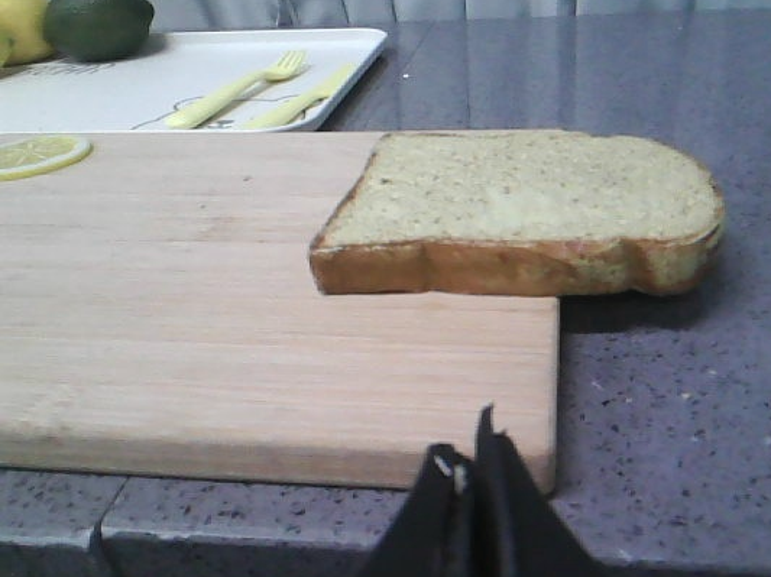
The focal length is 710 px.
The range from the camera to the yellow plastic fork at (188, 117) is 45.4 cm.
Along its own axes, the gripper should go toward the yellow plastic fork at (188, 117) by 17.6 cm to the left and 2.0 cm up.
